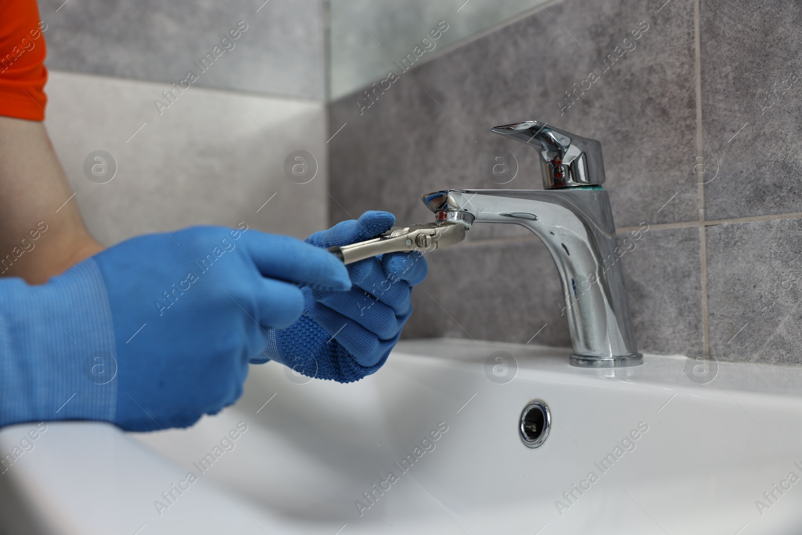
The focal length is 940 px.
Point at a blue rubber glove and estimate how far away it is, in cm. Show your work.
Position in the image: (352, 312)
Endpoints: (309, 374), (394, 217)
Apparent size = √((394 - 309)² + (374 - 217)²) = 179 px
True size ≈ 10.7 cm
Depth = focal length × true size / apparent size = 940 × 10.7 / 179 = 56.2 cm
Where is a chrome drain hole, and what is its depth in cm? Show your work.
Position in the image: (535, 423)
Endpoints: (532, 447), (538, 399)
Apparent size = √((538 - 532)² + (447 - 399)²) = 48 px
True size ≈ 3.0 cm
Depth = focal length × true size / apparent size = 940 × 3.0 / 48 = 58.8 cm
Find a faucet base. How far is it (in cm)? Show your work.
Position in the image: (606, 361)
Endpoints: (570, 362), (642, 360)
Apparent size = √((642 - 570)² + (362 - 360)²) = 72 px
True size ≈ 4.7 cm
Depth = focal length × true size / apparent size = 940 × 4.7 / 72 = 61.4 cm
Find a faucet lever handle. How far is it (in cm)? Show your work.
Position in the image: (560, 154)
Endpoints: (493, 127), (604, 179)
Apparent size = √((604 - 493)² + (179 - 127)²) = 123 px
True size ≈ 7.9 cm
Depth = focal length × true size / apparent size = 940 × 7.9 / 123 = 60.4 cm
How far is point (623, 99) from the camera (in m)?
0.666
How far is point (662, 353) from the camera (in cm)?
64.7
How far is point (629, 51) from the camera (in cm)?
66.0
